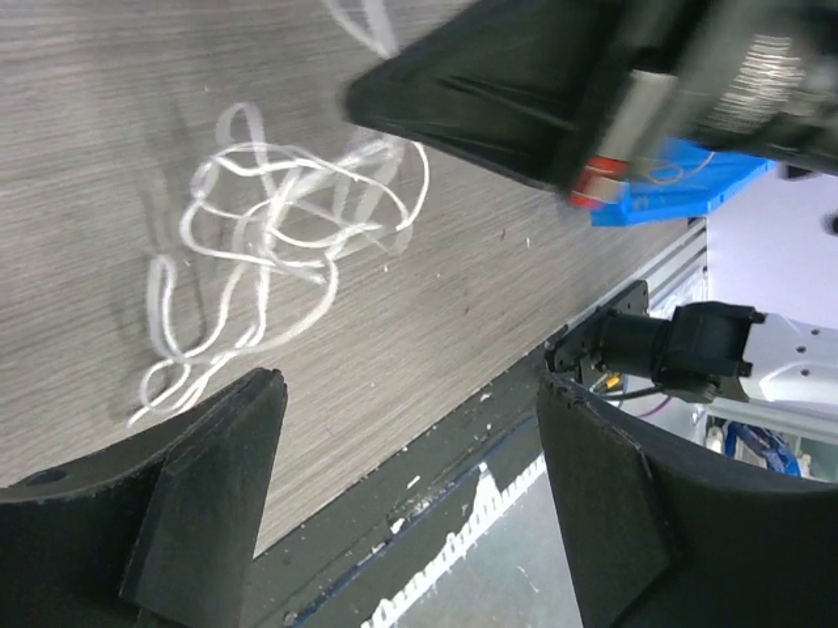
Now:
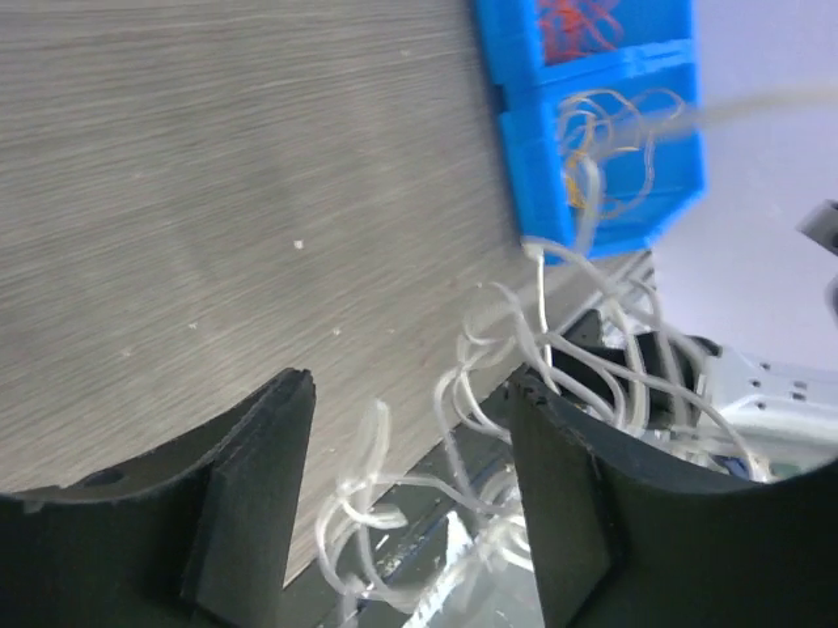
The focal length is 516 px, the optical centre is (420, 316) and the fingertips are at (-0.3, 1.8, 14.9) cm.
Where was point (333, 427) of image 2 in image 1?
[375, 363]
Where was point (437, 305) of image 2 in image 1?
[486, 255]
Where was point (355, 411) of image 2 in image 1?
[398, 349]
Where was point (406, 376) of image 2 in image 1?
[449, 322]
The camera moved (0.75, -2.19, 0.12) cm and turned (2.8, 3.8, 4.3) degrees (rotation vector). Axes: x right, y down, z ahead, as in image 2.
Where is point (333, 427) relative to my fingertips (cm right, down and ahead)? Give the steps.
Match in image 1: (375, 363)
Lens distortion: small
Without the rotation = (375, 363) rotated by (-2.8, -3.8, -4.3) degrees = (345, 394)
Parallax in y = 394 − 427 = -33 px
Pixels from centre = 394 − 316 = 78 px
Depth = (focal length × move down − pixels from centre × move ahead) ÷ parallax = (516 × (-2.19) − 78 × 0.12) ÷ (-33) = (-1130.04 − 9.36) ÷ (-33) = -1139.4 ÷ (-33) = 34.5 cm
Right of the camera = (x − centre x) × depth ÷ focal length = (333 − 420) × 34.5 ÷ 516 = -5.8 cm
Down from the camera = (y − centre y) × depth ÷ focal length = (427 − 316) × 34.5 ÷ 516 = 7.4 cm
Offset = (right, down, depth) − fingertips = (-5.8, 7.4, 34.5) − (-0.3, 1.8, 14.9) = (-5.5, 5.6, 19.6) cm
Between the fingers? no
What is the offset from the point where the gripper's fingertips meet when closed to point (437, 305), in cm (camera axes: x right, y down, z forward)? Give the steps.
Match in image 1: (486, 255)
Lens distortion: small
Without the rotation = (486, 255) rotated by (-2.8, -3.8, -4.3) degrees = (447, 277)
Parallax in y = 277 − 305 = -28 px
Pixels from centre = 277 − 316 = -39 px
Depth = (focal length × move down − pixels from centre × move ahead) ÷ parallax = (516 × (-2.19) − (-39) × 0.12) ÷ (-28) = (-1130.04 − (-4.68)) ÷ (-28) = -1125.36 ÷ (-28) = 40.2 cm
Right of the camera = (x − centre x) × depth ÷ focal length = (437 − 420) × 40.2 ÷ 516 = 1.3 cm
Down from the camera = (y − centre y) × depth ÷ focal length = (305 − 316) × 40.2 ÷ 516 = -0.9 cm
Offset = (right, down, depth) − fingertips = (1.3, -0.9, 40.2) − (-0.3, 1.8, 14.9) = (1.6, -2.7, 25.3) cm
Between the fingers? no
